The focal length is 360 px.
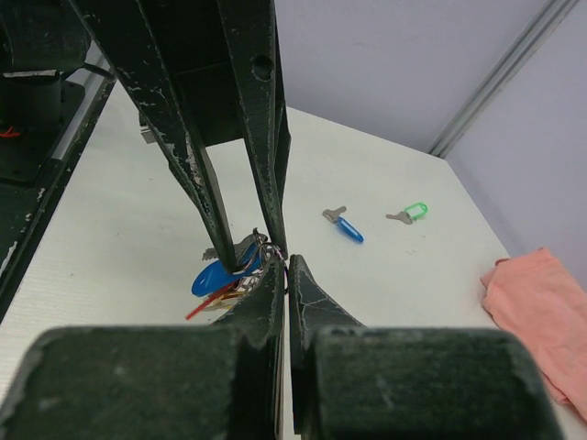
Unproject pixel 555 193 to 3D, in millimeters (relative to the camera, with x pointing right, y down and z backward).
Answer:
(453, -47, -612)

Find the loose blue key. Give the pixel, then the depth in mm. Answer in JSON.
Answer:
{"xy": [348, 228], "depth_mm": 487}

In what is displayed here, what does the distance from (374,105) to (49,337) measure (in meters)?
0.816

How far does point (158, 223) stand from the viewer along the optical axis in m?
0.378

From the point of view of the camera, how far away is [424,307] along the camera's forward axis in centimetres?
45.6

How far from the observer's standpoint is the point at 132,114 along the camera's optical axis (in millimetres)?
486

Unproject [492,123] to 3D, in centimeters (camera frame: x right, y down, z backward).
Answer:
(42.5, -21.0, -76.0)

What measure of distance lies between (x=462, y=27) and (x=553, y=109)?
22.7cm

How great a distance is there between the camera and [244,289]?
0.519 feet

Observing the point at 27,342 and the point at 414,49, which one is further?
the point at 414,49

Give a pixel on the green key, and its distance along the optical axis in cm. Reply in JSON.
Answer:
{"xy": [414, 212], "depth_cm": 59.6}

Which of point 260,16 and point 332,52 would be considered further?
point 332,52

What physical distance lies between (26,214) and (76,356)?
366mm

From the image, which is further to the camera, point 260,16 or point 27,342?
point 27,342

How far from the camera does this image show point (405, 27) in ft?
2.189

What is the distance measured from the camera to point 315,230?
0.473 metres

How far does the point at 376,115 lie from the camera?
79.9cm

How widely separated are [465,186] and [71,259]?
0.757m

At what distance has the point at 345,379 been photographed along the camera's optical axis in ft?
0.103
